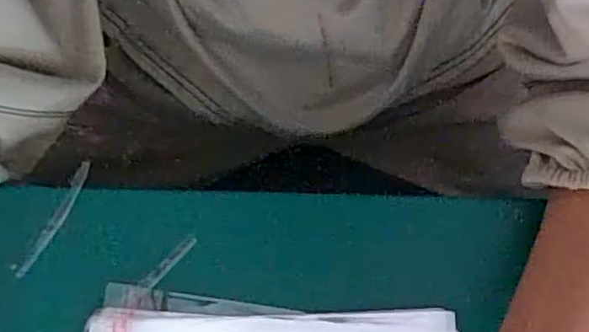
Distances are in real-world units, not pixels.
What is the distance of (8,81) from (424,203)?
25.6 cm

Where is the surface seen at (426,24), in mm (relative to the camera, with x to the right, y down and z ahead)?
(93, -98, 432)

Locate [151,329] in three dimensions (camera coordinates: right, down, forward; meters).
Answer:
(-0.072, 0.084, 0.331)

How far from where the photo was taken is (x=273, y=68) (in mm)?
452

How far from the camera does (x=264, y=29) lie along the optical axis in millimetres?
421

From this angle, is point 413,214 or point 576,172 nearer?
point 576,172

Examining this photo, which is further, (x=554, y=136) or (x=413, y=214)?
(x=413, y=214)

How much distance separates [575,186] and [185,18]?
285mm

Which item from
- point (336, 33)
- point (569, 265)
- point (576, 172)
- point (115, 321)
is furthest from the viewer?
point (336, 33)

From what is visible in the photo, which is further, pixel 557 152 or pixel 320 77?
pixel 320 77

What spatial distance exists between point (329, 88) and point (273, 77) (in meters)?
0.042

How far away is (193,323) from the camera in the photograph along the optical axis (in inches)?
13.24

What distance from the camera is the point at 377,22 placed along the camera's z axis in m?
0.419

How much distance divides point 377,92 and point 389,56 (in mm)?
29

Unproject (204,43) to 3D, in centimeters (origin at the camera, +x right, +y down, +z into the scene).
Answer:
(-6.2, -8.6, 45.5)

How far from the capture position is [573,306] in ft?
0.835

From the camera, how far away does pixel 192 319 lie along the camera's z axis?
1.104 ft

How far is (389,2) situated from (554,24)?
0.135 metres

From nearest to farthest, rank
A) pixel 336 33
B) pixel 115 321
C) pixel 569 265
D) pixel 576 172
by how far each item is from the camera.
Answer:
pixel 569 265 → pixel 576 172 → pixel 115 321 → pixel 336 33

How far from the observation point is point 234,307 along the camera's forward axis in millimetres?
340

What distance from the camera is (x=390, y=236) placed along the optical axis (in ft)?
1.372

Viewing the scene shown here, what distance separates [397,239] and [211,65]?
0.607 ft

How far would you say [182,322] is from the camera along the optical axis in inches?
13.21
